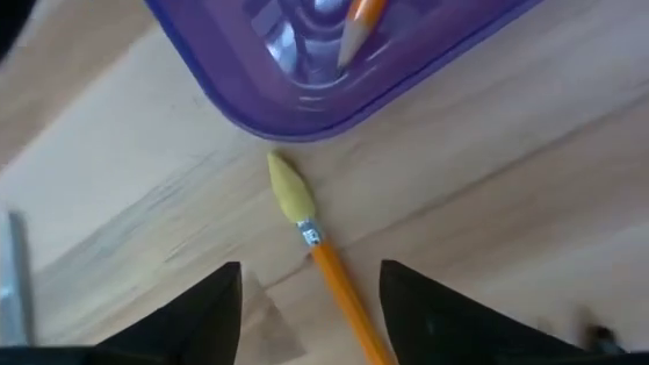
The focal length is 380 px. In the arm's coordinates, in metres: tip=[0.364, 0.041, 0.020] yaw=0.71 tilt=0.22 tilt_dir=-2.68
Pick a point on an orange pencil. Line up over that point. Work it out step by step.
Orange pencil: pixel (353, 308)
Going straight down, the gripper lands at: (323, 248)
Offset right in the image ≈ 0.011 m
Offset up in the image ≈ -0.023 m
Image right, in the arm's axes = (cos(yaw), sin(yaw)) = (cos(0.71), sin(0.71)) = (0.758, 0.652)
Image up, in the arm's axes = (-sin(yaw), cos(yaw)) = (-0.652, 0.758)
Move = offset right · image right + offset up · image up = 0.011 · (0.758, 0.652) + (-0.023) · (-0.652, 0.758) = (0.023, -0.010) m
Goal = tip + move = (0.364, 0.041) + (0.023, -0.010) = (0.387, 0.031) m
Distance to move = √(0.023² + (-0.010)²) = 0.025 m
Lined up before the move (within 0.02 m)? 0.025 ≥ 0.02, so no
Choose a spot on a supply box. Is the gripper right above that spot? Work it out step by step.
Supply box: pixel (301, 70)
Going straight down, the gripper lands at: (323, 248)
Offset right in the image ≈ -0.008 m
Offset up in the image ≈ 0.058 m
Image right, in the arm's axes = (cos(yaw), sin(yaw)) = (cos(0.71), sin(0.71)) = (0.758, 0.652)
Image up, in the arm's axes = (-sin(yaw), cos(yaw)) = (-0.652, 0.758)
Move = offset right · image right + offset up · image up = -0.008 · (0.758, 0.652) + 0.058 · (-0.652, 0.758) = (-0.044, 0.039) m
Goal = tip + move = (0.364, 0.041) + (-0.044, 0.039) = (0.320, 0.080) m
Distance to move = √((-0.044)² + 0.039²) = 0.059 m
Lined up (within 0.02 m)? 0.059 ≥ 0.02, so no
